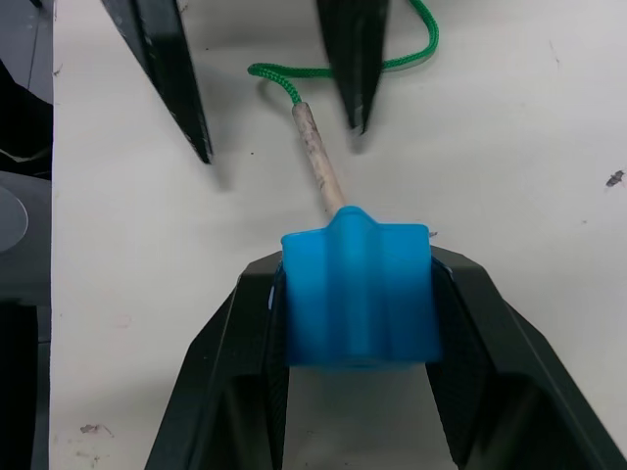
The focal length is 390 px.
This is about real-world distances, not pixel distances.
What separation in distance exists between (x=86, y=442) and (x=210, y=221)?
0.202 ft

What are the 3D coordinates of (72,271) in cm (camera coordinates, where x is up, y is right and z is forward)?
(-1.1, -6.6, 10.5)

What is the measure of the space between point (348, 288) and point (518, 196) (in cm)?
7.0

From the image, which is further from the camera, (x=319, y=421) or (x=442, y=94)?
(x=442, y=94)

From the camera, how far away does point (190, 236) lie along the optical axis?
0.108 metres

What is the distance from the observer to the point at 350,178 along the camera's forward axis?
114 mm

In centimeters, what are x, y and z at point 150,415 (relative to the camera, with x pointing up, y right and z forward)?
(-4.5, -3.9, 9.2)

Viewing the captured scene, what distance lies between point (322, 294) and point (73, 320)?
0.227 feet

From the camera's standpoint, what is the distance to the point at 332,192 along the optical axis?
104mm

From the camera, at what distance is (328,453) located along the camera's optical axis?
0.277 feet

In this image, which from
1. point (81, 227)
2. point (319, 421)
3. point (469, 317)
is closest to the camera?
point (469, 317)

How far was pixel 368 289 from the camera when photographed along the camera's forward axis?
74 millimetres

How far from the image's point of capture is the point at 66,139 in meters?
0.121

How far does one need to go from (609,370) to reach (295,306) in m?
0.081

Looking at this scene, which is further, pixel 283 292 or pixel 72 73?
pixel 72 73

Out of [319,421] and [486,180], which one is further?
[486,180]

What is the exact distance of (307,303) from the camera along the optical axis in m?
0.078

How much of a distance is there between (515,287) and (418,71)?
0.253ft

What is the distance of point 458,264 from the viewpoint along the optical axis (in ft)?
0.253

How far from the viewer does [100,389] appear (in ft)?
0.308

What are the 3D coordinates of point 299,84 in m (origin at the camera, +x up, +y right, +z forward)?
(0.049, -0.005, 0.126)

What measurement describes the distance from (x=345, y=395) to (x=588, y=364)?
0.062 metres

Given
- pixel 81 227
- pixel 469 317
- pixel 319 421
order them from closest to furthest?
pixel 469 317
pixel 319 421
pixel 81 227
